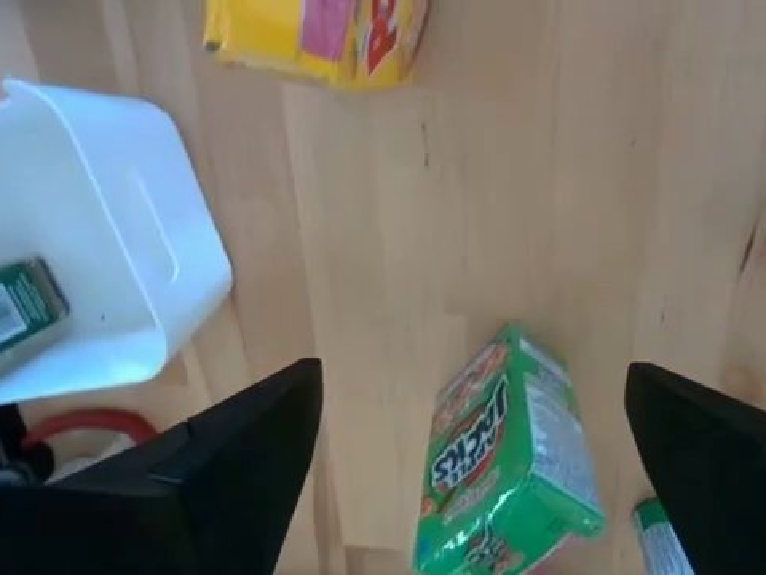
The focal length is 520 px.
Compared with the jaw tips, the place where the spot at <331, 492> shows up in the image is lower.
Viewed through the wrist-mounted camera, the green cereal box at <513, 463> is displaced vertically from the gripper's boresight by 7.5cm down.
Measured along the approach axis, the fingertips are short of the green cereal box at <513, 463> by 6.8cm.
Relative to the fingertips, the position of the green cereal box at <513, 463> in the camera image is lower.
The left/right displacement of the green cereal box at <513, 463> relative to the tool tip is 2.4cm right.
